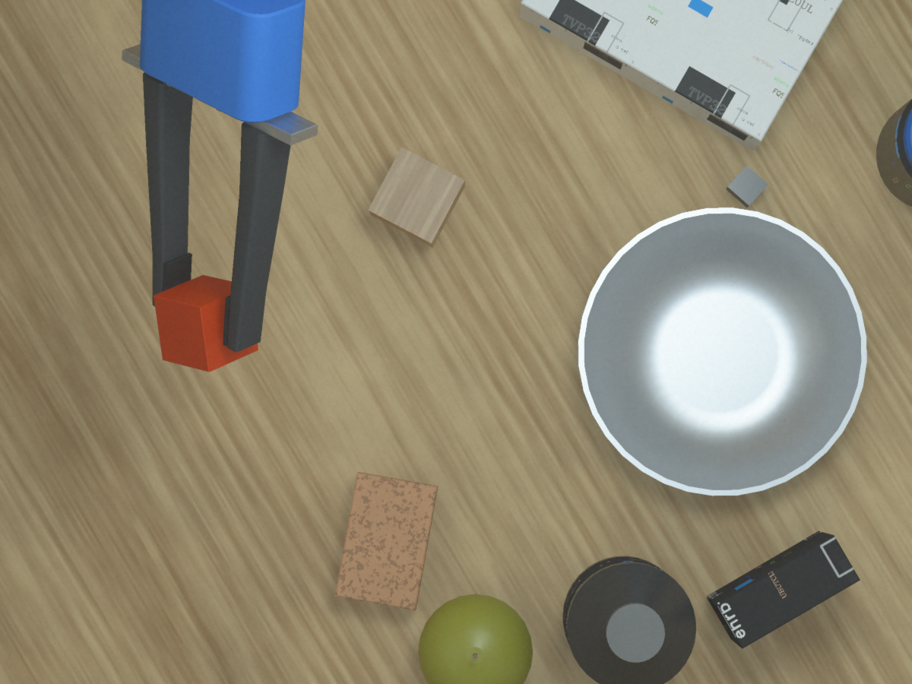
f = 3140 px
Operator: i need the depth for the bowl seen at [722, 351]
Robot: 1.77 m
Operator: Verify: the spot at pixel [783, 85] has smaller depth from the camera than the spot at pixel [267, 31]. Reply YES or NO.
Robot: NO
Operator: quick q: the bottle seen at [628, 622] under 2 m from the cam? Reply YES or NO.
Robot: YES
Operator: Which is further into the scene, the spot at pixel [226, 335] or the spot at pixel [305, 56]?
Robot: the spot at pixel [305, 56]
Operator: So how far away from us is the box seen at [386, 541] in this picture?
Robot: 1.75 m
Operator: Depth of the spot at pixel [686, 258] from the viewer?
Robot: 1.76 m
